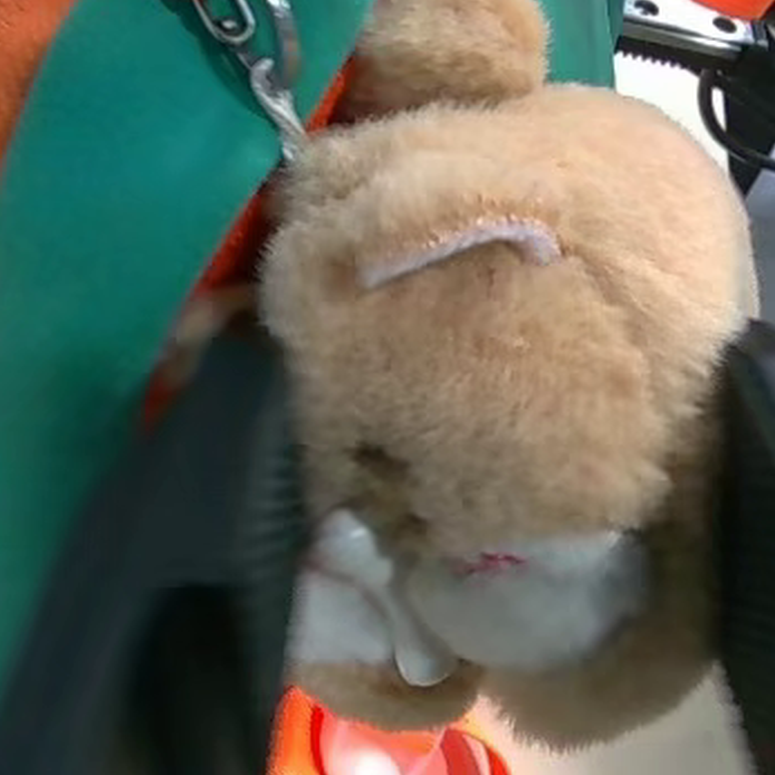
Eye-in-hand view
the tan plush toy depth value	74 millimetres.
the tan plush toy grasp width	42 millimetres.
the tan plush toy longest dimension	76 millimetres.
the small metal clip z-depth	80 millimetres.
